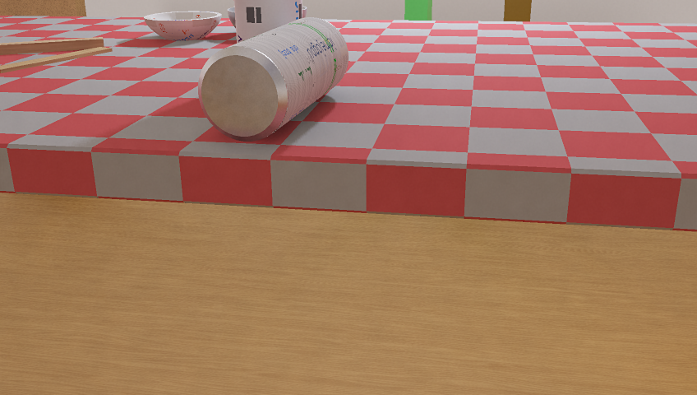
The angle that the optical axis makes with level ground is 21°.
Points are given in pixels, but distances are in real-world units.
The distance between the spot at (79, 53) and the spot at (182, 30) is 0.111 m.
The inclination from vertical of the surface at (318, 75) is 2°.
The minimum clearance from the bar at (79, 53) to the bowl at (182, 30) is 0.059 m.
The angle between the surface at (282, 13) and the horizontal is 90°.
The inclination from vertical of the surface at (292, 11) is 0°.
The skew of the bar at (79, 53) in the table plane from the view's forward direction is 31°.
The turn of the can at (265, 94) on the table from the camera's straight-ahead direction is 15°.
